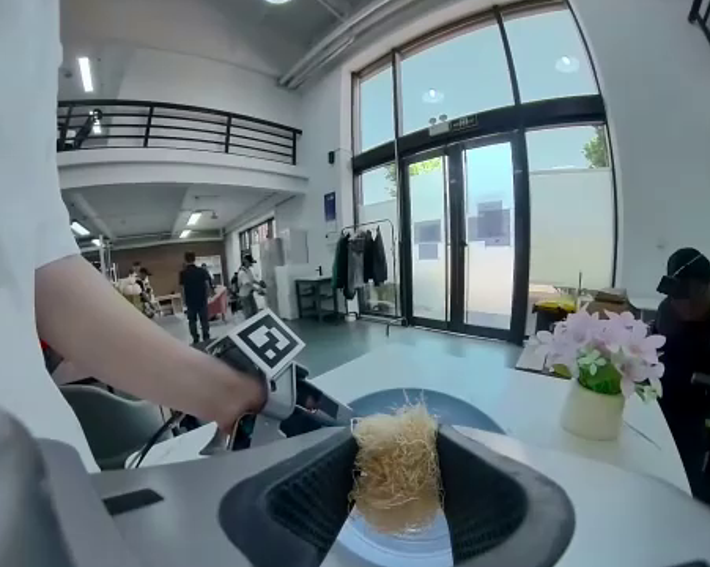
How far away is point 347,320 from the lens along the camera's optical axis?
3.983 meters

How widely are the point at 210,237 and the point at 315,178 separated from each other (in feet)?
13.014

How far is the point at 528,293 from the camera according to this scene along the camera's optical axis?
212.0 cm

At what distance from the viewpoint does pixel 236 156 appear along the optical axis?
11.440 feet

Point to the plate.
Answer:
(419, 542)

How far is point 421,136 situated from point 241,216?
202.87 inches

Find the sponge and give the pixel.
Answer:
(395, 462)

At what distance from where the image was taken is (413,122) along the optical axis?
297.0 centimetres

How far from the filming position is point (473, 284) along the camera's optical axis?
2609mm

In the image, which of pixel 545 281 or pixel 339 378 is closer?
pixel 339 378

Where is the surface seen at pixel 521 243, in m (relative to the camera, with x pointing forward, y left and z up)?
(2.124, -1.739, 0.469)

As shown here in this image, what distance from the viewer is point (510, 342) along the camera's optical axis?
2264mm

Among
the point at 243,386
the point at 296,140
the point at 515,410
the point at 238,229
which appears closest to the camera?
the point at 243,386

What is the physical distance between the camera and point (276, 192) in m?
4.650

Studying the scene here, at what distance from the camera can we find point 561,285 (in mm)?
1860

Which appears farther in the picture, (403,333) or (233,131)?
(233,131)

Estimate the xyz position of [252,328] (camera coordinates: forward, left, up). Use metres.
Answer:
(0.253, 0.112, -0.047)

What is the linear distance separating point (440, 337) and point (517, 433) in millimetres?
2636

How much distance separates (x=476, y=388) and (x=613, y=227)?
2.503 metres
